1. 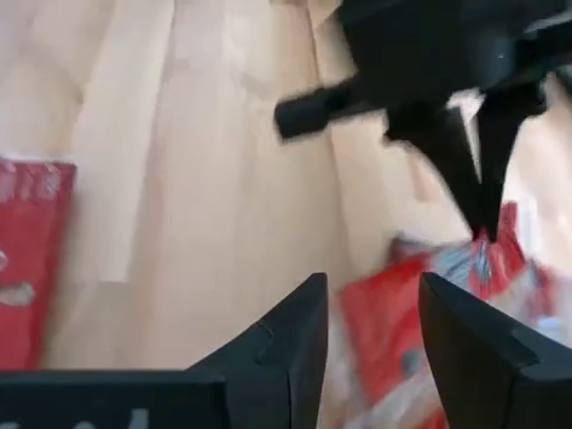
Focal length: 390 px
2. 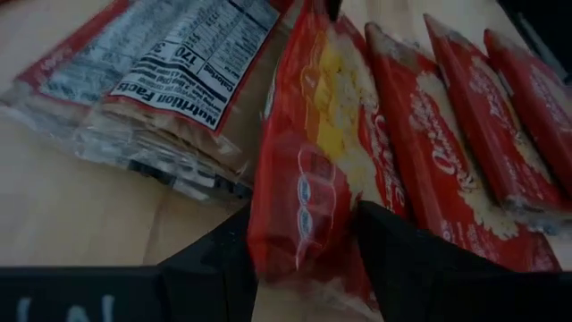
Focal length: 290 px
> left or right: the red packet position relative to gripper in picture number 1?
Left
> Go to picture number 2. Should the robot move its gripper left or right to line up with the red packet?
Right
